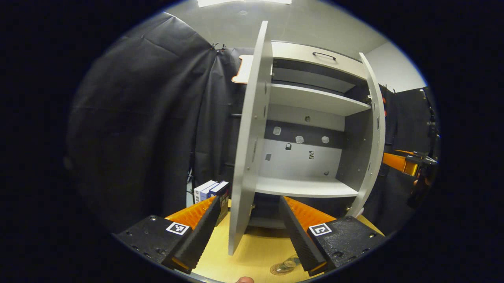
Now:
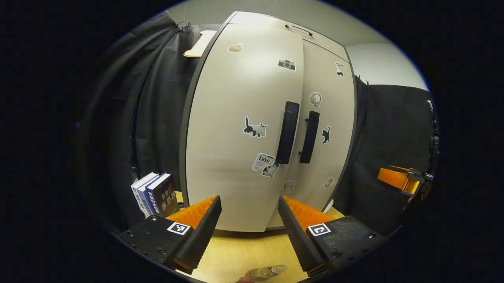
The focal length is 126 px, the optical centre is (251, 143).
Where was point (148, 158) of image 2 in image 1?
[205, 169]
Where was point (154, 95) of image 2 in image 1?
[211, 116]
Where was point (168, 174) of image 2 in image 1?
[226, 182]
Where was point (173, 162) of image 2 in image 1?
[228, 173]
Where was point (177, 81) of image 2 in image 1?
[231, 105]
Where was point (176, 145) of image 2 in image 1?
[232, 159]
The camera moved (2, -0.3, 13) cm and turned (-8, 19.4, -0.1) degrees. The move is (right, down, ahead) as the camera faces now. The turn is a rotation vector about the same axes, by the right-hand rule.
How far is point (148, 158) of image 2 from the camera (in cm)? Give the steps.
Match in image 1: (205, 169)
Lens distortion: too large to triangulate
Depth: about 50.5 cm
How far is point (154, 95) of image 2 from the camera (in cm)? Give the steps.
Match in image 1: (211, 116)
Lens distortion: too large to triangulate
Depth: about 46.8 cm
